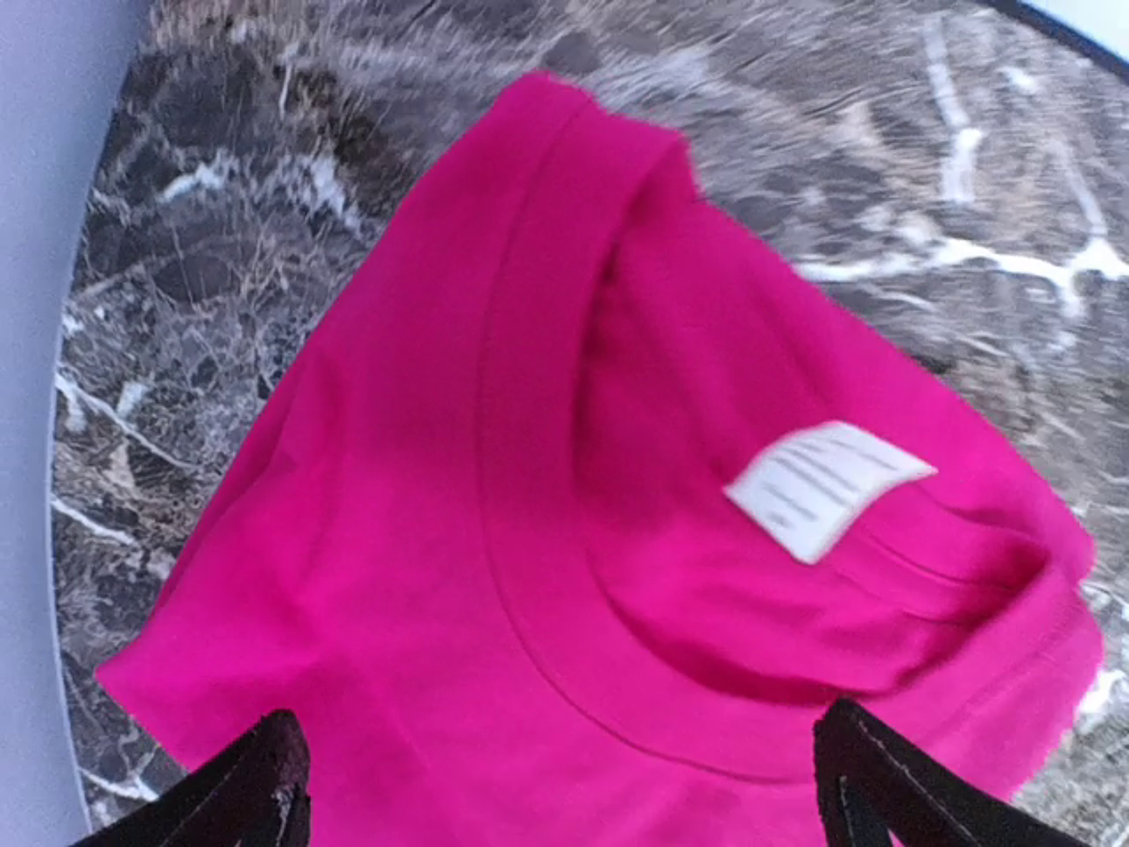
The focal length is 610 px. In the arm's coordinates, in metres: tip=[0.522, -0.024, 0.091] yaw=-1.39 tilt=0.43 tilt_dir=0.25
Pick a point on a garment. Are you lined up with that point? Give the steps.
Garment: at (471, 551)
Going straight down, the gripper lands at: (567, 672)
Offset right in the image ≈ -0.020 m
Offset up in the image ≈ 0.028 m
Image right, in the arm's axes = (cos(yaw), sin(yaw)) = (cos(-1.39), sin(-1.39)) = (0.180, -0.984)
Image up, in the arm's axes = (-sin(yaw), cos(yaw)) = (0.984, 0.180)
Move = offset right · image right + offset up · image up = -0.020 · (0.180, -0.984) + 0.028 · (0.984, 0.180) = (0.024, 0.025) m
New position = tip + move = (0.522, -0.024) + (0.024, 0.025) = (0.546, 0.001) m
Length of the move = √(0.024² + 0.025²) = 0.035 m
Lined up (within 0.02 m)? 0.035 ≥ 0.02, so no
